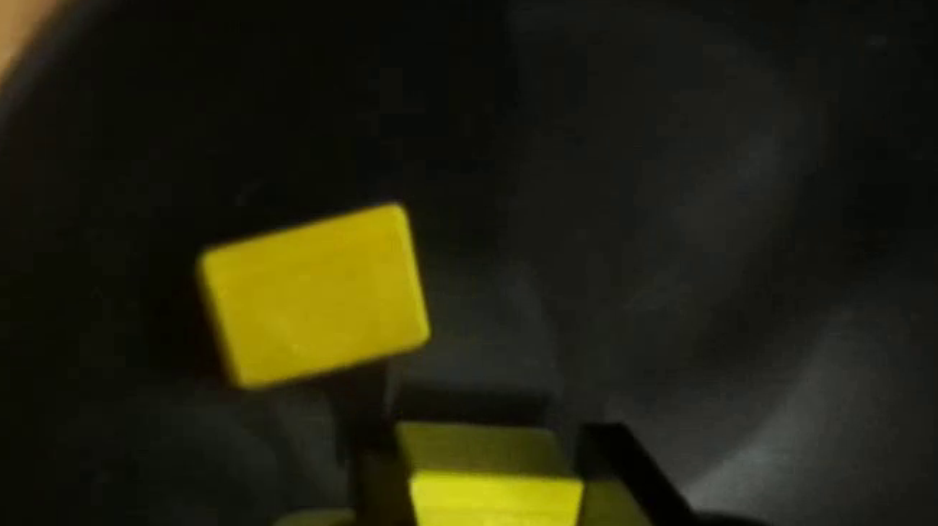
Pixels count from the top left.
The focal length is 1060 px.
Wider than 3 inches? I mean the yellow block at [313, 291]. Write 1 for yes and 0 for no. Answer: 0
